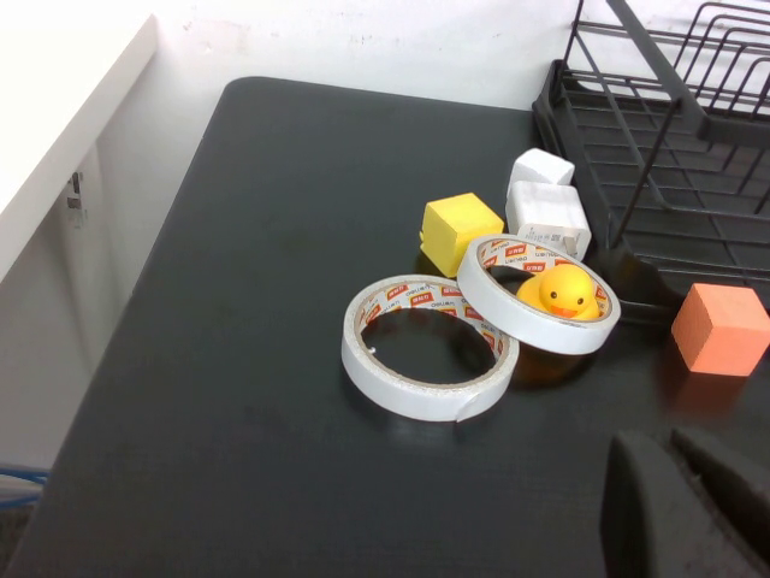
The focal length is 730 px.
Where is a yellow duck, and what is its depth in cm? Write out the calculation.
Pixel: (560, 292)
Endpoints: (529, 278), (595, 300)
Span in the image = √((595 − 529)² + (300 − 278)²) = 70 px
Actual span ≈ 4.0 cm
Depth = focal length × actual span ÷ span in the image = 730 × 4.0 ÷ 70 = 41.7 cm
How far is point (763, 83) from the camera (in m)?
0.641
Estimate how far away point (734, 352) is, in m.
0.404
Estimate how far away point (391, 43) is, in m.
0.638
